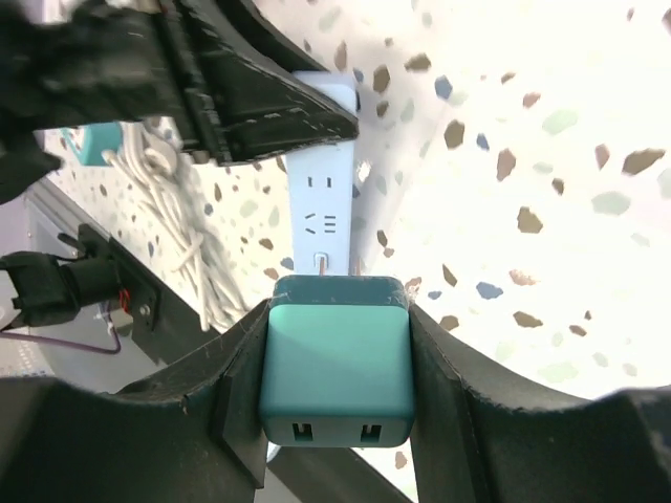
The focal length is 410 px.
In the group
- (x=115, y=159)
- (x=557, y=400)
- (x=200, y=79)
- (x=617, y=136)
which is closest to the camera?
(x=557, y=400)

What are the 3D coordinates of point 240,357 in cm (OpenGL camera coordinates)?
(-2.3, -2.2, -9.1)

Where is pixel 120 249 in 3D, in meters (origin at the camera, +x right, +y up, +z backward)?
(-0.314, 0.011, -0.575)

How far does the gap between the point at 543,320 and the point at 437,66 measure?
0.618 ft

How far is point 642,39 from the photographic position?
0.219 m

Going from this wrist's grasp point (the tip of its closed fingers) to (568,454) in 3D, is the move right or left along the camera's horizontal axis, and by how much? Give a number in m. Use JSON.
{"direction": "right", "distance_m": 0.024}

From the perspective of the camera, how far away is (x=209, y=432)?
0.068 m

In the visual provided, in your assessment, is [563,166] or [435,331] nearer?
[435,331]

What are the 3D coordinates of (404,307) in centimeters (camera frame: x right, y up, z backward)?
(1.8, -1.5, -12.3)

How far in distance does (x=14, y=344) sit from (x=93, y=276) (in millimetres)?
473

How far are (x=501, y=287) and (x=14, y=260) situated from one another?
1.702 feet

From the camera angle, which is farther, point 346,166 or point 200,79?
point 346,166

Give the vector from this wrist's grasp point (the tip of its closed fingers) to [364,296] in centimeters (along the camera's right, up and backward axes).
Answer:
(0.8, 0.6, 2.4)

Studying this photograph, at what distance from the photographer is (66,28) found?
218mm

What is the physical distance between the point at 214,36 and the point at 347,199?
12.6 cm

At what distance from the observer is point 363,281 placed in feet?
0.435

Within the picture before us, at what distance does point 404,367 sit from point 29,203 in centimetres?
83.0

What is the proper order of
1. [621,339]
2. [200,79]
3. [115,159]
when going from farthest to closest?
[115,159]
[621,339]
[200,79]

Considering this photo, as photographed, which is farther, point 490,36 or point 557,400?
point 490,36

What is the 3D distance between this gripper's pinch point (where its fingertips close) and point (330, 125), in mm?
132

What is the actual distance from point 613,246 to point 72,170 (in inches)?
26.91

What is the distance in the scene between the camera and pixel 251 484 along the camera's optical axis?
9.6 cm

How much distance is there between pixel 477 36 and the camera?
0.264 m

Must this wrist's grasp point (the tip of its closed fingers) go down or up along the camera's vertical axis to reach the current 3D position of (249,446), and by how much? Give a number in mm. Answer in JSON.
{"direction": "down", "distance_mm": 25}

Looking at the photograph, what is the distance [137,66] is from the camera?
0.711 feet

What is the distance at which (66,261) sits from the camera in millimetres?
542

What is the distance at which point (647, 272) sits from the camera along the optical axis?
0.241m
